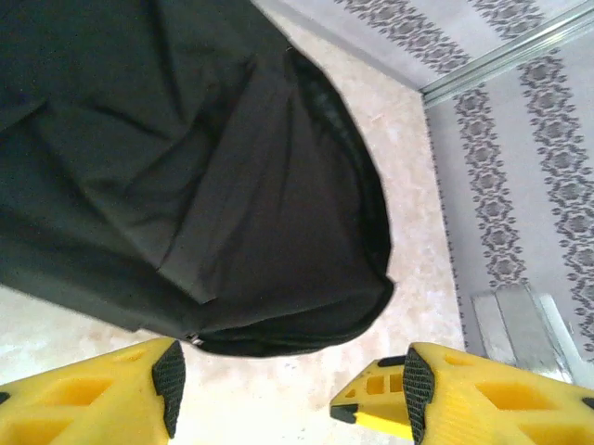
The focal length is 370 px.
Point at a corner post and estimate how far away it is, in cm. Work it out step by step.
Position in the image: (506, 56)
Edge pixels: (505, 44), (516, 66)
Size in pixels = sqrt((516 - 505)^2 + (66 - 44)^2) = 25 px
Real size ≈ 5.0 cm
Distance from the camera = focal length * real size / size in pixels = 370 * 5.0 / 25 = 74.0 cm
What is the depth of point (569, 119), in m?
0.654
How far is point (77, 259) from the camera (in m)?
0.200
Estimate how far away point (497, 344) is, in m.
0.127
